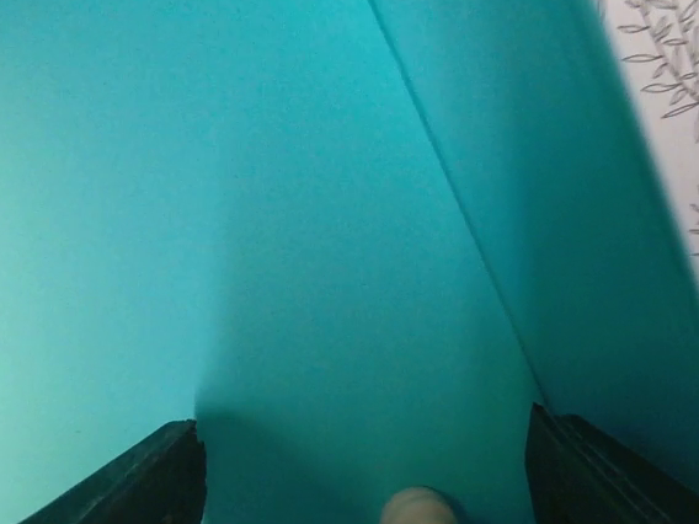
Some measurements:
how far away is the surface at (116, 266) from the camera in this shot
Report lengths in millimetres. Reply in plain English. The camera is separated from the surface at (116, 266) by 97 millimetres.
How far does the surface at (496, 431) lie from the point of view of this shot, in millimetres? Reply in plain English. By my estimate, the surface at (496, 431) is 112 millimetres from the camera.
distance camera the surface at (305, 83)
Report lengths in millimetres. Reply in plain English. The distance between the lens and the surface at (305, 83) is 101 millimetres.
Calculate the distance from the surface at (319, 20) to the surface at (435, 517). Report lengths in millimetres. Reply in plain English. The surface at (319, 20) and the surface at (435, 517) are 100 millimetres apart.
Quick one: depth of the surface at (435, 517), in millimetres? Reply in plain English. In this image, the depth of the surface at (435, 517) is roughly 106 millimetres.
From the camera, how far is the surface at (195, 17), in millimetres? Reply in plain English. The distance from the camera to the surface at (195, 17) comes out to 97 millimetres.
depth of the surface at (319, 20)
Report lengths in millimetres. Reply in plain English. By my estimate, the surface at (319, 20) is 101 millimetres from the camera.
